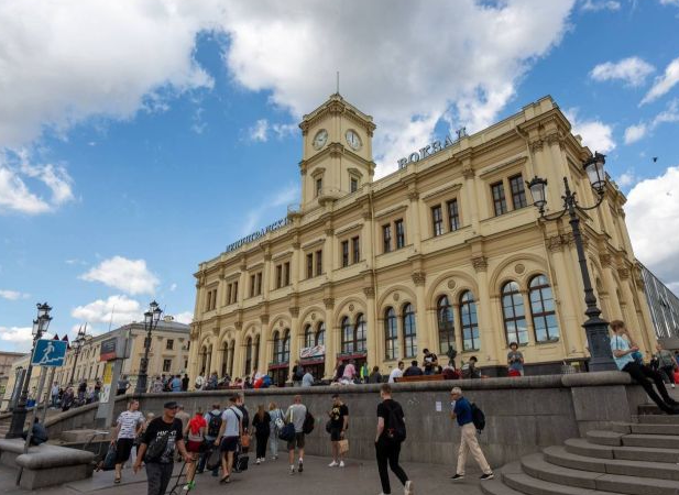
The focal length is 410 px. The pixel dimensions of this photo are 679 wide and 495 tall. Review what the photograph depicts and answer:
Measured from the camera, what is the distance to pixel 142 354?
60.6m

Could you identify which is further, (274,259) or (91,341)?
(91,341)

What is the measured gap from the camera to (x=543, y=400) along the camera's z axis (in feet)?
28.9

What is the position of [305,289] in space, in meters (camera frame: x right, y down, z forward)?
(-2.50, 3.11, 30.13)

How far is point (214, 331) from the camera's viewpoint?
37749 mm

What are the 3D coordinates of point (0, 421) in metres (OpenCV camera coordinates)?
(-20.28, 10.44, 24.84)

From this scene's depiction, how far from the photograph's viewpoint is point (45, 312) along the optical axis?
16655mm

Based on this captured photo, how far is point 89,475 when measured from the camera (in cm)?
1024

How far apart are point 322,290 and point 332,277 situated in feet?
4.01

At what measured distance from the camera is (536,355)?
18062mm

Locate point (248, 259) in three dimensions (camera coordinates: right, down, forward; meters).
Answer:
(-8.14, 1.03, 36.75)

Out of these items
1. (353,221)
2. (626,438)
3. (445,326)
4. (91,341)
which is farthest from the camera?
(91,341)

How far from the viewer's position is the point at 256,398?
16645 mm

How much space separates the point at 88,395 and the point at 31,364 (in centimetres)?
2401

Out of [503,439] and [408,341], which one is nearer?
[503,439]

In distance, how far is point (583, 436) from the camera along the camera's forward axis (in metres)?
7.94

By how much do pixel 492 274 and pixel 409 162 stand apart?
9135 mm

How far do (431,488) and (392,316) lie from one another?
55.5 feet

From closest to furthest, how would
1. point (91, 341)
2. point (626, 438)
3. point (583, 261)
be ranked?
point (626, 438), point (583, 261), point (91, 341)

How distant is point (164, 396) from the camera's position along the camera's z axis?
2190cm

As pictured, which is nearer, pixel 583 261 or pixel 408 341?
pixel 583 261

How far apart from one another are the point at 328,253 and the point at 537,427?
839 inches

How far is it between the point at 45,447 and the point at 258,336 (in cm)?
2226
